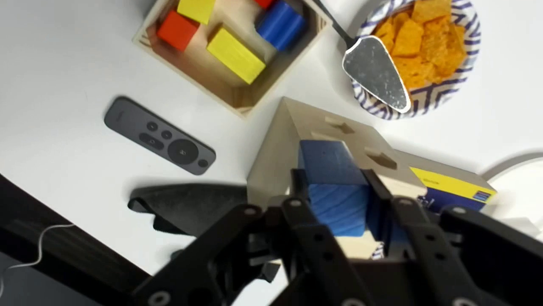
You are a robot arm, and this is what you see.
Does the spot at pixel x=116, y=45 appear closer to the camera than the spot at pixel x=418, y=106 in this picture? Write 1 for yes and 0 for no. 1
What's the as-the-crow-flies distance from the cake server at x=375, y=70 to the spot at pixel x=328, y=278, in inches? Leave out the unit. 12.3
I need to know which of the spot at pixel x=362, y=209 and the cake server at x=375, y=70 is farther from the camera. cake server at x=375, y=70
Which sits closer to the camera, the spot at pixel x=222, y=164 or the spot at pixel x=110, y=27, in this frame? spot at pixel x=110, y=27
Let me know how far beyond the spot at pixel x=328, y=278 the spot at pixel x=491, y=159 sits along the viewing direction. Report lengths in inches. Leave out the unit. 16.4
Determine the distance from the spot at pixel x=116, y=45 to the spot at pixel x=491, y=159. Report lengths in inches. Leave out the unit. 21.8
